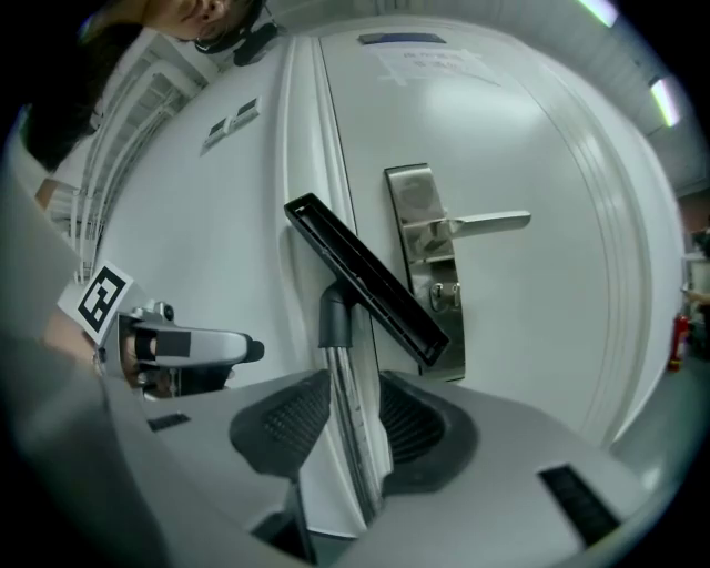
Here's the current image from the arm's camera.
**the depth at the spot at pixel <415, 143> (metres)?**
The depth is 0.221 metres.

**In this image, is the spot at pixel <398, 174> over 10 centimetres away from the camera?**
yes

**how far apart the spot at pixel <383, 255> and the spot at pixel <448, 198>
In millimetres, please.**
They're about 133 millimetres apart.

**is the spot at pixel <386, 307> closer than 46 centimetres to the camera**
yes

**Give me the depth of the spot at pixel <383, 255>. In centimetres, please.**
Depth: 23.2 centimetres.

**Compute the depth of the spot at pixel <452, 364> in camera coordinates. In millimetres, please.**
I'd say 207 millimetres.

